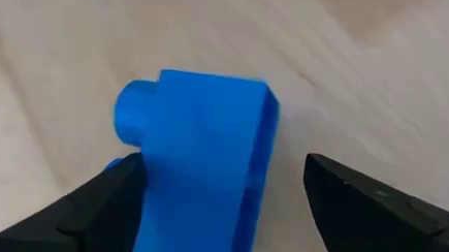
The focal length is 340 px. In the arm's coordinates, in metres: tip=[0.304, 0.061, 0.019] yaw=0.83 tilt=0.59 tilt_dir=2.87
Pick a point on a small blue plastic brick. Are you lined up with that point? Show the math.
Small blue plastic brick: pixel (201, 170)
Spot straight below the gripper: (225, 167)
Offset right in the image ≈ -0.006 m
Offset up in the image ≈ -0.001 m
Image right, in the arm's axes = (cos(yaw), sin(yaw)) = (cos(0.83), sin(0.83)) = (0.675, 0.738)
Image up, in the arm's axes = (-sin(yaw), cos(yaw)) = (-0.738, 0.675)
Move = offset right * image right + offset up * image up = -0.006 * (0.675, 0.738) + (-0.001) * (-0.738, 0.675) = (-0.003, -0.005) m
Target = tip + move = (0.304, 0.061) + (-0.003, -0.005) = (0.301, 0.056) m
Distance to move = sqrt((-0.003)^2 + (-0.005)^2) = 0.006 m
Lined up (within 0.02 m)? 0.006 < 0.02, so yes
